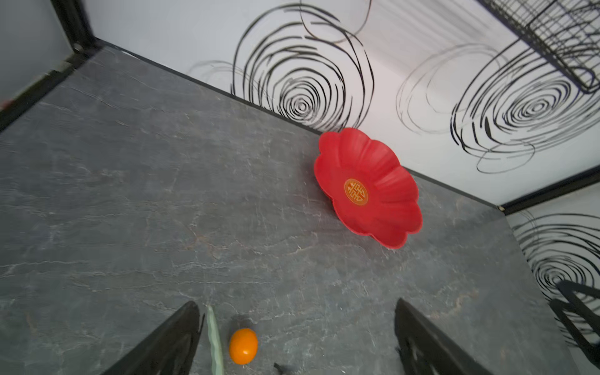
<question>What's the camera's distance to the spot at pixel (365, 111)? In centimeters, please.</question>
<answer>I'd estimate 49.9 centimeters.</answer>
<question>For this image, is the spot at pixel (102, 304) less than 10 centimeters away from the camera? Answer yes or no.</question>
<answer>no</answer>
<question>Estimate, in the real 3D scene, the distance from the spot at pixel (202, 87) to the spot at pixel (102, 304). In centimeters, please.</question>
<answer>Somewhere around 36.9 centimeters.</answer>
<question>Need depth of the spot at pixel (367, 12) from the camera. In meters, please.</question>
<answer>Depth: 0.360 meters.</answer>
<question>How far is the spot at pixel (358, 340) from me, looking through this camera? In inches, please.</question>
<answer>Maybe 12.3 inches.</answer>
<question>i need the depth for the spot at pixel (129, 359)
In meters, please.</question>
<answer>Close to 0.062 meters.</answer>
